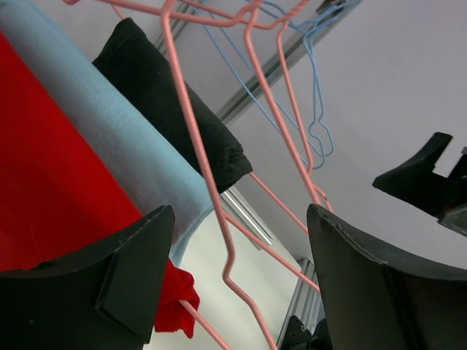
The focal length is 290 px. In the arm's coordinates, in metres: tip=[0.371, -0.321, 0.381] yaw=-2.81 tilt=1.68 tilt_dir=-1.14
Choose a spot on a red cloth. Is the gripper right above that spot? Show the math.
Red cloth: at (57, 185)
Going straight down, the gripper lands: below the image
Offset right in the image ≈ -0.083 m
Offset up in the image ≈ 0.037 m
Image right, in the arm's axes = (cos(yaw), sin(yaw)) = (cos(-2.81), sin(-2.81)) = (-0.946, -0.326)
Image up, in the arm's axes = (-sin(yaw), cos(yaw)) = (0.326, -0.946)
Move = offset right · image right + offset up · image up = -0.083 · (-0.946, -0.326) + 0.037 · (0.326, -0.946) = (0.091, -0.008) m
Target = tip + move = (0.371, -0.321) + (0.091, -0.008) = (0.462, -0.329) m
Length of the move = √(0.091² + (-0.008)²) = 0.091 m
Lined up (within 0.02 m)? 0.091 ≥ 0.02, so no
